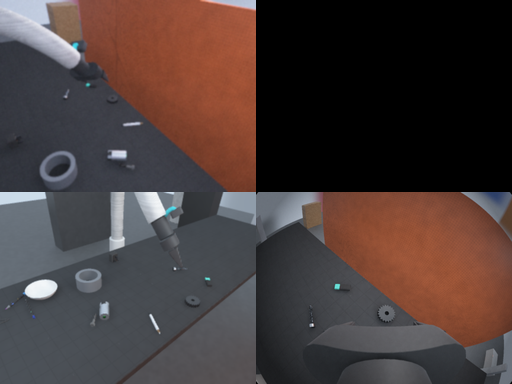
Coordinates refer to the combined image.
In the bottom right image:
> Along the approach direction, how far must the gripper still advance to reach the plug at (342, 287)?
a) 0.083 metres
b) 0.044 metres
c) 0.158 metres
c
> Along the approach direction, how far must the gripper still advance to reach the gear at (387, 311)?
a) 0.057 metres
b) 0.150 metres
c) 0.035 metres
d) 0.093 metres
b
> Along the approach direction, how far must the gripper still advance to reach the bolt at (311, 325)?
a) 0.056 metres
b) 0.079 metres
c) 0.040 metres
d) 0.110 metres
a
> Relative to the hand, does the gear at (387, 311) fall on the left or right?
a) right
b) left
a
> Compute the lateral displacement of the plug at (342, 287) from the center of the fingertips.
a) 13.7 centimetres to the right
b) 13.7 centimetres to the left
b
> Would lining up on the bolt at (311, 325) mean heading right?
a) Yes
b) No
b
